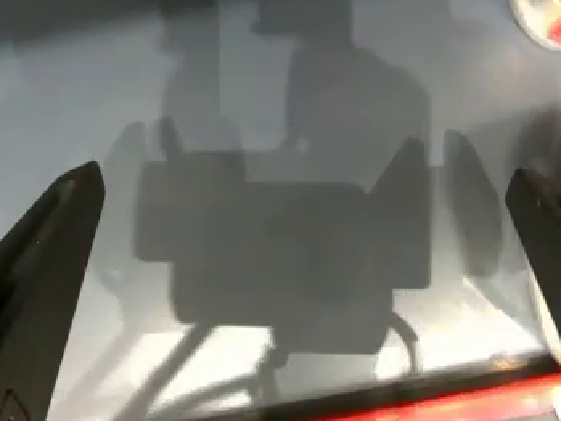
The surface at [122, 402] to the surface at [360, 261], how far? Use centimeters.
9.4cm

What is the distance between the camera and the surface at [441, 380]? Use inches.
7.0in

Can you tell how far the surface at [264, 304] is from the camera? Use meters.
0.180m

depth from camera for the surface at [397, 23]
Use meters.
0.183m

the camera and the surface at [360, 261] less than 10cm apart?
no

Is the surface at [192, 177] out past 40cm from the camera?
no

